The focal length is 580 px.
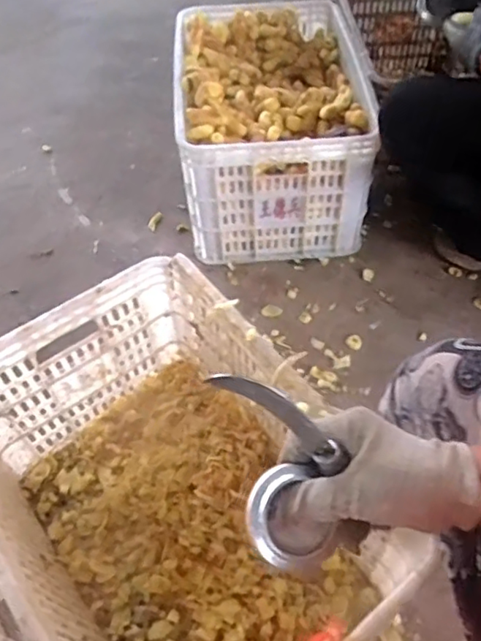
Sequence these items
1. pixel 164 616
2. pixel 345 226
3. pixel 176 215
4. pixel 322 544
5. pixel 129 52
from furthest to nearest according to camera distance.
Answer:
pixel 129 52
pixel 176 215
pixel 345 226
pixel 164 616
pixel 322 544

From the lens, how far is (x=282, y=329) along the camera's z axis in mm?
1059

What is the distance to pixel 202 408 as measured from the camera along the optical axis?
0.913 meters

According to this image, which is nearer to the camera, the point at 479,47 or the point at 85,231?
the point at 479,47

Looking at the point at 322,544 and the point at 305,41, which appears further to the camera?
the point at 305,41

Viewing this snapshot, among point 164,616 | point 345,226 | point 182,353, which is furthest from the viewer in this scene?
point 345,226

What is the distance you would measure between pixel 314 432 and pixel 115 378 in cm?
60.7

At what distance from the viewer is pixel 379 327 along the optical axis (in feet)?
3.453

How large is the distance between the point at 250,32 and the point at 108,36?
0.476 m

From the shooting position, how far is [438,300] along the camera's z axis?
106.9 cm

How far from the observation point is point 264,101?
3.330ft

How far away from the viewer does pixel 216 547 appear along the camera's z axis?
0.823 m

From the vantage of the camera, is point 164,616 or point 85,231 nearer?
point 164,616

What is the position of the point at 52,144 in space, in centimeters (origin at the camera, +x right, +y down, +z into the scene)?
(-43.8, -41.2, 135.2)

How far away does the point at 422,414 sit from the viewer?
471 mm

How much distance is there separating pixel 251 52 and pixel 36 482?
86.6 centimetres

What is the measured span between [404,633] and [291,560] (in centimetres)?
52.9

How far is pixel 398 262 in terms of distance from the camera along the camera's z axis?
3.624 feet

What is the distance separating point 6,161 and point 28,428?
74.3 centimetres

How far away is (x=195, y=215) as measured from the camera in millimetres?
1076

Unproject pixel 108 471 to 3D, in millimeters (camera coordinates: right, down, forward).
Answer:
(-207, 237, 924)

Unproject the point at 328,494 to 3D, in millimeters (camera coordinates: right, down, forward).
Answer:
(55, 107, 360)

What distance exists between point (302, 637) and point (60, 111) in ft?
4.049
